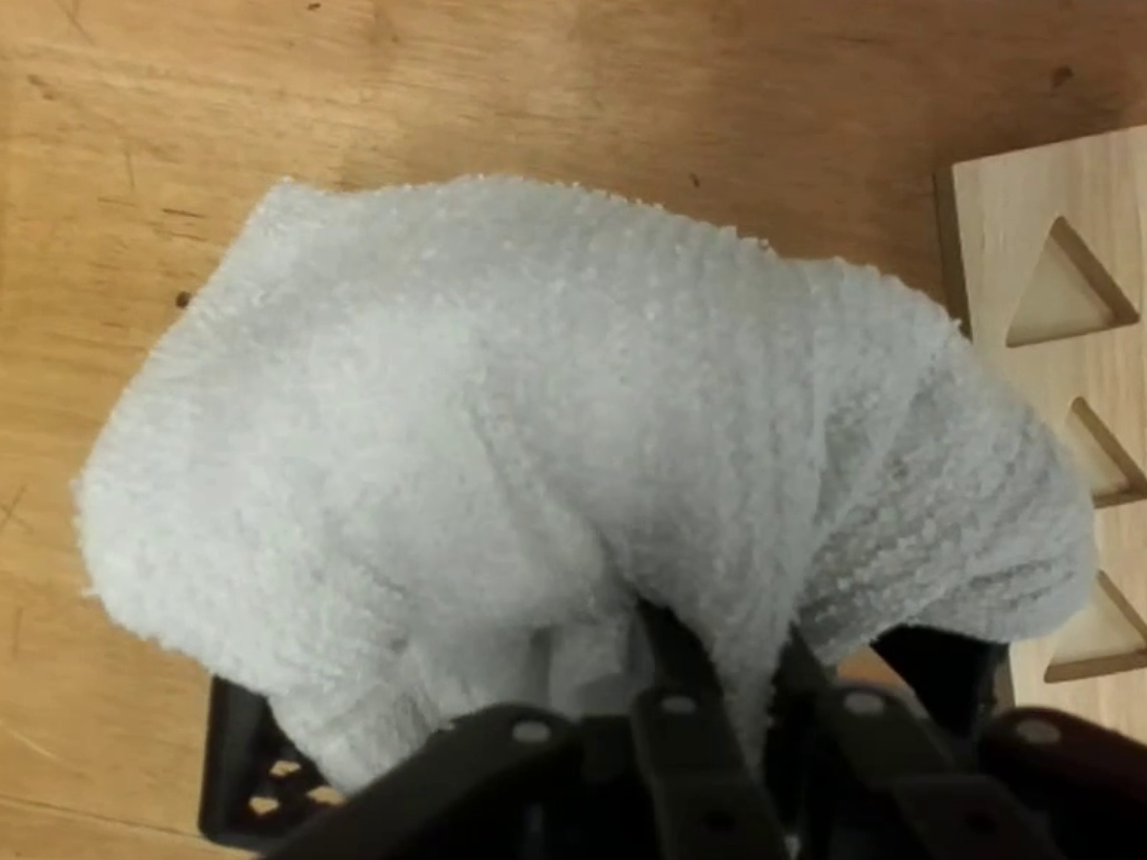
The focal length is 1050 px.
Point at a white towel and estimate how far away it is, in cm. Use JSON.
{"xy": [508, 408], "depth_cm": 15.3}
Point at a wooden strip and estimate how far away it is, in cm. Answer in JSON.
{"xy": [1053, 226], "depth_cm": 27.7}
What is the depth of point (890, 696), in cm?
13.1
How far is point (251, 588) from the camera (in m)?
0.166
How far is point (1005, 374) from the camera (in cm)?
28.4
